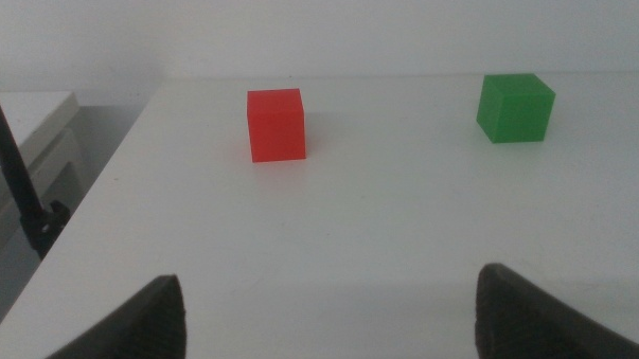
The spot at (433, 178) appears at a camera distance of 0.434 m.
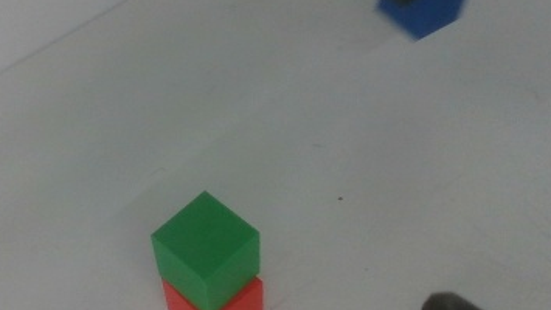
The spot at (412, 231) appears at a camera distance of 0.585 m.
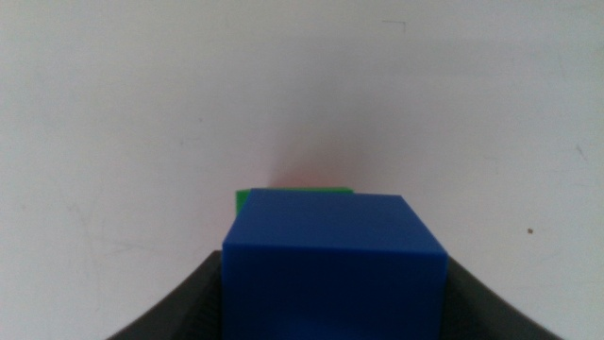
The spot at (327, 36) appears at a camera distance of 0.270 m.
